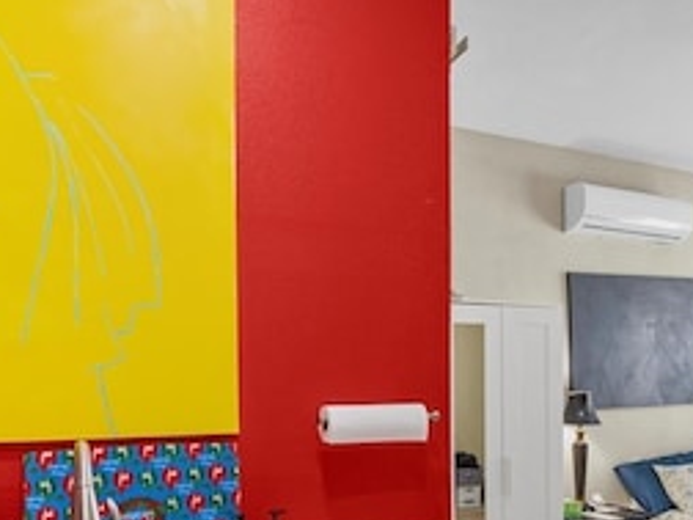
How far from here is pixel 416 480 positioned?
2009 mm

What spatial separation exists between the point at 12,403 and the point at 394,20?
4.35 ft

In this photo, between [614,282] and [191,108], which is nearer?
[191,108]

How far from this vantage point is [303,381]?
1.95 metres

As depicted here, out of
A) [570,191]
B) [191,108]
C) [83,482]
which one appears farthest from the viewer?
[570,191]

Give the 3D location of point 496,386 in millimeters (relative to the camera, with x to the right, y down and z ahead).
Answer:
(801, 671, 3961)

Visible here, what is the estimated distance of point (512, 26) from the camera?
10.8 feet

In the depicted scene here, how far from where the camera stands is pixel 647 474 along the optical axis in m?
4.54

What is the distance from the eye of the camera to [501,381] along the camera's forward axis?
3.99 meters

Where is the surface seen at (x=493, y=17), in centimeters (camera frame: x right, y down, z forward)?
(62, -95, 324)

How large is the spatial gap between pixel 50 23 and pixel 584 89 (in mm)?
2703

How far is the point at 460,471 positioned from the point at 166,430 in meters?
2.35

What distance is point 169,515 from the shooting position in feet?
5.81

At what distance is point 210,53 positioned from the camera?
1.98 m

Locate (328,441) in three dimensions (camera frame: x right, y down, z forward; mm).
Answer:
(-36, 447, 1872)

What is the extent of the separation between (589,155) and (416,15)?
3024 mm

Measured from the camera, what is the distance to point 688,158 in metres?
4.92

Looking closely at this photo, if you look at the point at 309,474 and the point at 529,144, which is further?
the point at 529,144

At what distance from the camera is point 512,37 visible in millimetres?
3385

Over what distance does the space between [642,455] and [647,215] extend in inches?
61.3

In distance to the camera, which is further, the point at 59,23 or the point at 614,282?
the point at 614,282

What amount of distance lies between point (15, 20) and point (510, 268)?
3241 millimetres

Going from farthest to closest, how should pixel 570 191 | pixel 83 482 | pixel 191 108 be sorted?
pixel 570 191, pixel 191 108, pixel 83 482
